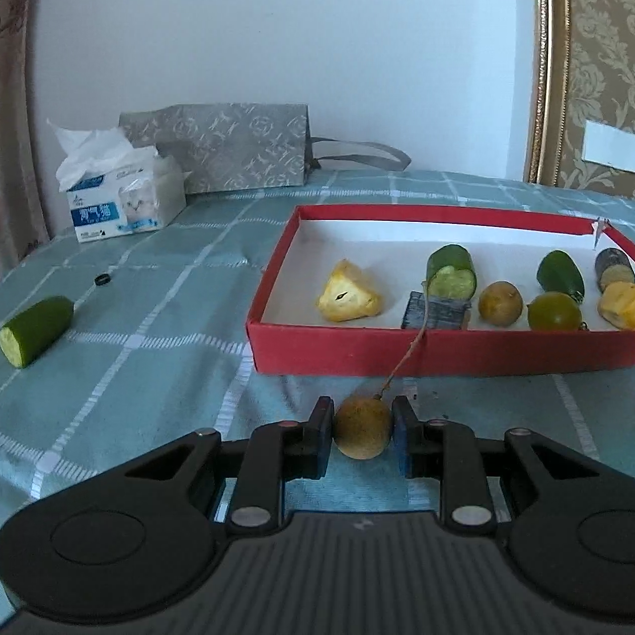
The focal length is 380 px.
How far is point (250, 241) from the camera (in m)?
0.343
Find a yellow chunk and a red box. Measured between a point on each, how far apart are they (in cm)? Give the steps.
Yellow chunk: pixel (348, 299), depth ≈ 21.9 cm
Red box: pixel (477, 347), depth ≈ 18.1 cm
Difference across the image ≈ 6.9 cm
Depth difference = 21.9 - 18.1 = 3.8 cm
Total distance = sqrt(difference across the image^2 + depth difference^2) = sqrt(6.9^2 + 3.8^2) = 7.9 cm
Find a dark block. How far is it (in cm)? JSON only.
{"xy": [434, 310], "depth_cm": 18.7}
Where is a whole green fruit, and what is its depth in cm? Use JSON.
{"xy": [561, 274], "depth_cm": 25.1}
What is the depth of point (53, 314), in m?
0.207
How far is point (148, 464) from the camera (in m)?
0.074
